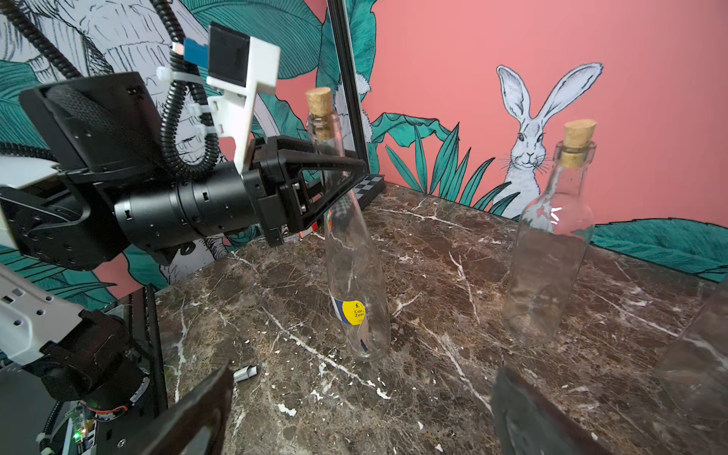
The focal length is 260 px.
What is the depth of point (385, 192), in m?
0.802
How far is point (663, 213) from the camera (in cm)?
42.0
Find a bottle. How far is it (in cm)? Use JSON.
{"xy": [557, 218], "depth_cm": 25.5}
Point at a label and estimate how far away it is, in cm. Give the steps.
Pixel: (350, 310)
Edge pixels: (334, 310), (365, 314)
Apparent span = sqrt((365 - 334)**2 + (314 - 310)**2) = 31 px
Real span ~ 3.9 cm
Depth = focal length * real span / apparent span = 260 * 3.9 / 31 = 32.7 cm
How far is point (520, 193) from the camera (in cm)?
57.9
